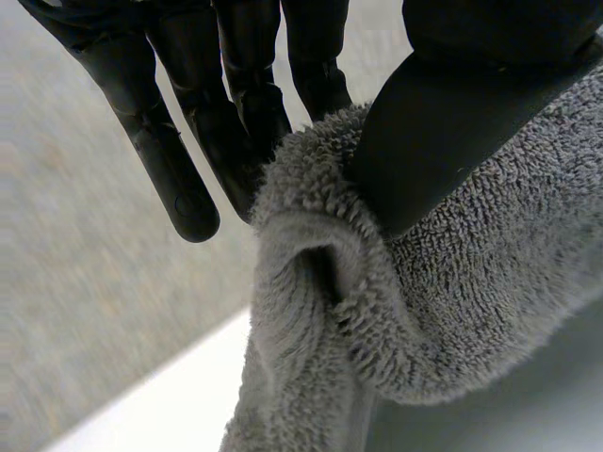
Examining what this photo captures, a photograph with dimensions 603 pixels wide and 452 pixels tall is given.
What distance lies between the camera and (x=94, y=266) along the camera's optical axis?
2.072 feet

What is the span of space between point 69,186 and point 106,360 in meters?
0.305

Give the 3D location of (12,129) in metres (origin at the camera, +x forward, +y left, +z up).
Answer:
(0.582, 0.460, 0.159)

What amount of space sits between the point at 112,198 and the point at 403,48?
734 millimetres

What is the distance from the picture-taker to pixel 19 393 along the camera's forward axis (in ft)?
1.939

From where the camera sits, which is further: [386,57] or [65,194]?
[386,57]

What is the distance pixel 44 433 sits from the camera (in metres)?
0.605

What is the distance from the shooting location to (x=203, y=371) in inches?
22.86

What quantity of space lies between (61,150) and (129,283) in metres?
0.251

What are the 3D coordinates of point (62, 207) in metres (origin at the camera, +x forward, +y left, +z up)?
(0.611, 0.399, 0.036)

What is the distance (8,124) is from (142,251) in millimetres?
284

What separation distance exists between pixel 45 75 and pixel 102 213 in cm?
23.8

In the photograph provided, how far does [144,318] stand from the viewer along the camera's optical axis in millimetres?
665

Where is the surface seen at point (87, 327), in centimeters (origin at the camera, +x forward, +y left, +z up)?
(62.8, 36.9, -16.8)

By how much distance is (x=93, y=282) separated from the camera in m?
0.631

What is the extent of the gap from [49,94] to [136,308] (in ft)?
1.263

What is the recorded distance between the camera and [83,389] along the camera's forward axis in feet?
2.056

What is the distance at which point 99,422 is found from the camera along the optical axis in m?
0.596

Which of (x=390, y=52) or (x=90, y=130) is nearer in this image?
(x=90, y=130)

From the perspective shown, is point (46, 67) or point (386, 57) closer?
point (46, 67)

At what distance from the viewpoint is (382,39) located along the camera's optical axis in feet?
2.826
